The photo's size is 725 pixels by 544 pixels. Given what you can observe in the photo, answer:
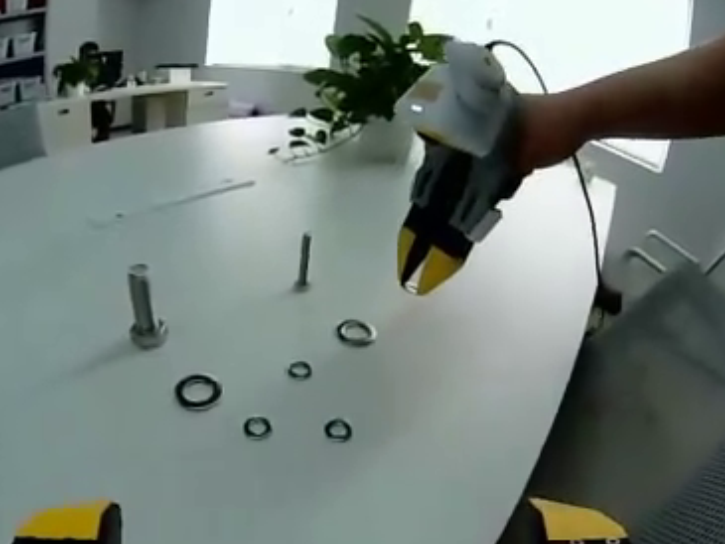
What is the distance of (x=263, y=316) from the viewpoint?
0.369m

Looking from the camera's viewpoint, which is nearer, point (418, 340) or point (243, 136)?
point (418, 340)

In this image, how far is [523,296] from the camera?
1.629 ft

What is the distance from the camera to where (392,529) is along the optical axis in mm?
207

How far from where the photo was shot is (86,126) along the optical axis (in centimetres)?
194.1

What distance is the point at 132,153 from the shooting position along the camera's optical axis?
2.744ft

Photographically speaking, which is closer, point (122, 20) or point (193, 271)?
point (193, 271)

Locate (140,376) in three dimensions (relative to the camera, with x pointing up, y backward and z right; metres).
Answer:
(-0.075, -0.275, -0.165)

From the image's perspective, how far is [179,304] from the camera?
364 mm

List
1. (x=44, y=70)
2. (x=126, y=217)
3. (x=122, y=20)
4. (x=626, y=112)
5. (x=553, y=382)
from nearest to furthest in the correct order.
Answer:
(x=626, y=112) → (x=553, y=382) → (x=126, y=217) → (x=44, y=70) → (x=122, y=20)

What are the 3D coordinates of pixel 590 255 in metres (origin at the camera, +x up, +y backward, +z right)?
(0.044, -0.713, 0.433)

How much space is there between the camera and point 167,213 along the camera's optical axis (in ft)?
1.822

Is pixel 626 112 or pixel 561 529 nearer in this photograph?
pixel 561 529

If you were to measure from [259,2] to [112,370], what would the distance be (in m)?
3.660

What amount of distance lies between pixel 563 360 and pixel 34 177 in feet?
3.219

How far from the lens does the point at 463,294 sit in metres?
0.472

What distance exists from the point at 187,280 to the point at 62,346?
0.485 feet

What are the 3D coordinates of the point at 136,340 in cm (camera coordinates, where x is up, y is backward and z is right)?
(-5.2, -30.0, -18.2)

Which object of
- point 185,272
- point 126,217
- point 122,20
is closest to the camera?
point 185,272

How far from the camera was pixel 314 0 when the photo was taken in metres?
2.744

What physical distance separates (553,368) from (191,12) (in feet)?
13.920

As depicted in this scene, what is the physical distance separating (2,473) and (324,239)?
17.53 inches

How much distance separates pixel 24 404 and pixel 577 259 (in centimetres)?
78.1
